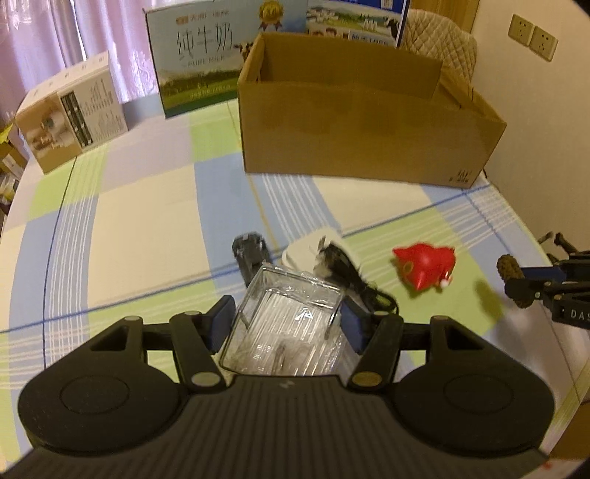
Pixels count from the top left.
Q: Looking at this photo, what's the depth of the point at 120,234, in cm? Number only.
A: 28.0
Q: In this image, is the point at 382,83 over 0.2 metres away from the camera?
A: Yes.
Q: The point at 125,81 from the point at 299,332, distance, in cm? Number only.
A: 144.1
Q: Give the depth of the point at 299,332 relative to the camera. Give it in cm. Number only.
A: 14.1
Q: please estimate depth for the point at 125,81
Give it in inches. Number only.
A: 40.4
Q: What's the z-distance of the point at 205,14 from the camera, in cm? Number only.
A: 29.8
